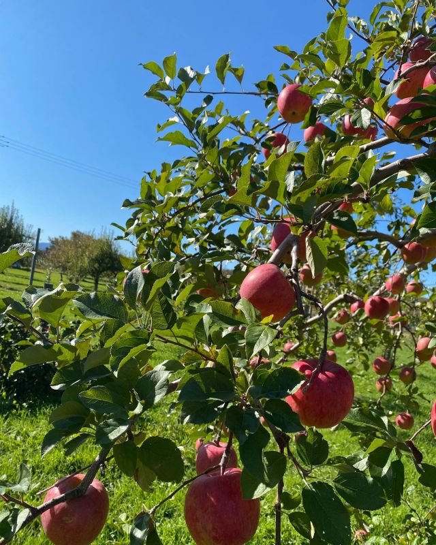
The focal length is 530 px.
I'm checking: the ripe apple at (323,394) further than 1600 mm from the camera?
A) Yes
B) No
=> B
What is the depth value of the green leaf at (101,306)?
A) 378 mm
B) 610 mm
=> B
Measure how far the ripe apple at (323,394) and the green leaf at (101,306) are from each other.
A) 185 mm
B) 298 mm
=> B
What's the as-the-crow-flies distance from the point at (260,298) to the point at (339,49)?
A) 391 mm
B) 612 mm
=> A
Find out if the point at (339,49) is farther than 500 mm from the camera
A) Yes
B) No
=> A
How far from the point at (320,254) is the point at (329,379)?
A) 266 mm
B) 160 mm
=> B
